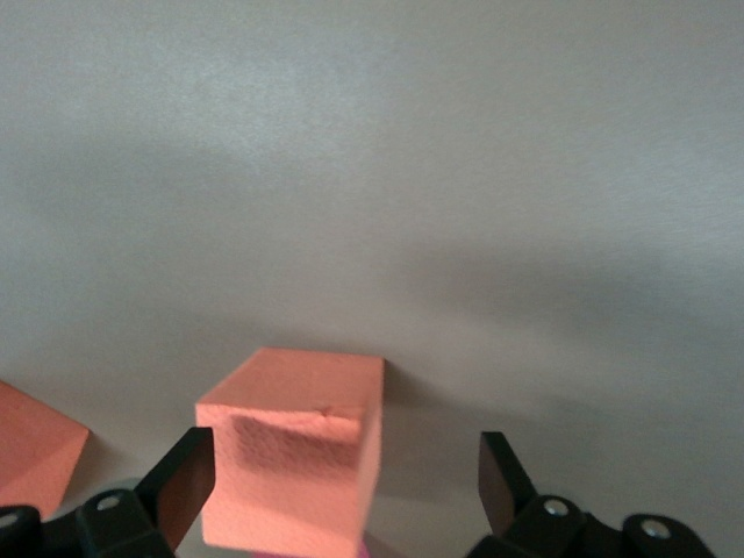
A gripper sweeps horizontally across the image from the right edge to the left edge. Which does it pass first, the pink block at <295, 417> or the orange block at <42, 442>?
the pink block
Seen from the camera, which direction should I sweep my arm to get from the orange block at <42, 442> over to the pink block at <295, 417>: right or left?
right
